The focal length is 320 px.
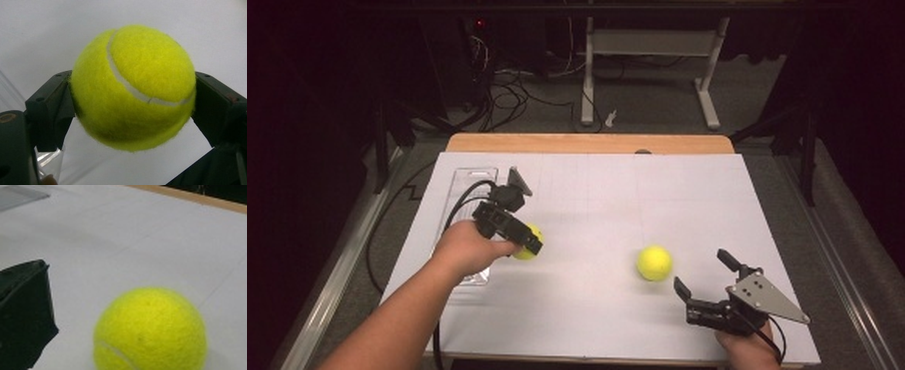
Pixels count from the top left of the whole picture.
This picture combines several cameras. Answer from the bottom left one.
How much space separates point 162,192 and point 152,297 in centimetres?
43.6

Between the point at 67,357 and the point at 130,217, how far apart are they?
0.254m

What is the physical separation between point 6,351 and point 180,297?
0.121m

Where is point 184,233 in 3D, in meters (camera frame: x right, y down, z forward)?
(0.078, -0.056, 0.395)

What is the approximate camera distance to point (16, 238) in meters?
0.391

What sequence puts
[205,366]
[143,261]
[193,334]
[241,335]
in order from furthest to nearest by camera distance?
1. [143,261]
2. [241,335]
3. [205,366]
4. [193,334]

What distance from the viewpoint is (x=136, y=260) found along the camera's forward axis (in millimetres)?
341

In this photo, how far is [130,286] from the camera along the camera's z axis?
0.301 meters

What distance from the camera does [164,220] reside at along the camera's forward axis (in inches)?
16.98

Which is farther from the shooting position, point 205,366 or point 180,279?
point 180,279

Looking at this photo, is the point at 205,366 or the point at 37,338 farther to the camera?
the point at 205,366

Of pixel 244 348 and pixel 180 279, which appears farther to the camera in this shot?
pixel 180 279

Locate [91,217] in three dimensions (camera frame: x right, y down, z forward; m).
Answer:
(-0.041, -0.081, 0.439)

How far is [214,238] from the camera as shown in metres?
0.383

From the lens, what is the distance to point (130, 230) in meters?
0.405

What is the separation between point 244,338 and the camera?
23.5cm

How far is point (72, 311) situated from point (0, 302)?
0.202m

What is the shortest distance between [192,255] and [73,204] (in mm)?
217

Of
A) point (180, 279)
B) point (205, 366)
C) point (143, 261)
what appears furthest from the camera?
point (143, 261)

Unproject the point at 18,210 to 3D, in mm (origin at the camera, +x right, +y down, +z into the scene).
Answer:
(-141, -93, 465)

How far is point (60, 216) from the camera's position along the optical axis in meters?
0.447

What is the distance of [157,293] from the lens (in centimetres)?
17.7
